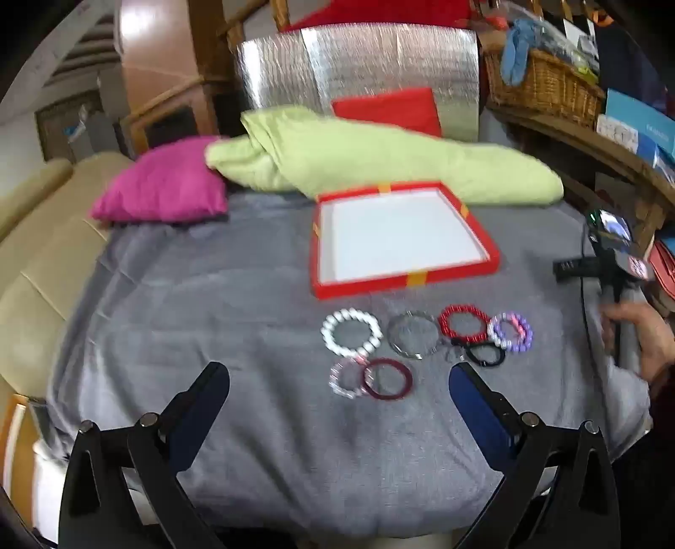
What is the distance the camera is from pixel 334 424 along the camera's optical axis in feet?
0.742

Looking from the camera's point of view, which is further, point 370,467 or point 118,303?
point 118,303

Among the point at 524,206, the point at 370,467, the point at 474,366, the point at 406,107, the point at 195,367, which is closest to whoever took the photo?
the point at 370,467

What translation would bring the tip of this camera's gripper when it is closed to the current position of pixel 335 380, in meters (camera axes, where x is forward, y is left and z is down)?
(0.128, 0.002, 0.060)

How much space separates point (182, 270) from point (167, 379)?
0.872 feet

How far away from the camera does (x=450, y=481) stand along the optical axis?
0.162m

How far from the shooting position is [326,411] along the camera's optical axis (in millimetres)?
237

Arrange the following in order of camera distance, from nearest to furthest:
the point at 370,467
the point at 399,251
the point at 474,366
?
the point at 370,467
the point at 474,366
the point at 399,251

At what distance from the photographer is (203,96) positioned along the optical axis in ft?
2.167

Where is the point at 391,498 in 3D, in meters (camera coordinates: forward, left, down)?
(0.162, -0.045, 0.176)

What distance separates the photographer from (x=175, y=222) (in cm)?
57.8

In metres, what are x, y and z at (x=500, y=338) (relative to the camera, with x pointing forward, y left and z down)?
(0.246, -0.182, 0.054)

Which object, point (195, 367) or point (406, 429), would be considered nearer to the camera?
point (406, 429)

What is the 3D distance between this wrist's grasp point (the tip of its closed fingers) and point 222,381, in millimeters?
59

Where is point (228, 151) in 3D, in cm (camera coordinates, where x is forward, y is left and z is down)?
(51.3, 25.9, -32.8)

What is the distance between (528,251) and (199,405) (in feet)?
1.465

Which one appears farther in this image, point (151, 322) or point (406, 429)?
point (151, 322)

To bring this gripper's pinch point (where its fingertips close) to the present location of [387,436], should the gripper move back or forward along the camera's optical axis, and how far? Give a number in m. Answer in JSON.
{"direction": "forward", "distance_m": 0.076}

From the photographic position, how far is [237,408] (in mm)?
248

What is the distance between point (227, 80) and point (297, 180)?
2.613 feet

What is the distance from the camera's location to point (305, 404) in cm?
24.5

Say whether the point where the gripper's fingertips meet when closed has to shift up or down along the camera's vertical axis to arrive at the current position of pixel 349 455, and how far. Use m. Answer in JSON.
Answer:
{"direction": "down", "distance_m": 0.114}

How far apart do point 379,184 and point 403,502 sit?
54.2cm

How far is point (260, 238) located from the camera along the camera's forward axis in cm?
49.2

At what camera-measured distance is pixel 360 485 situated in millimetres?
176

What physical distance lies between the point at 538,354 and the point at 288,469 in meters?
0.287

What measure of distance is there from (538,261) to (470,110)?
892mm
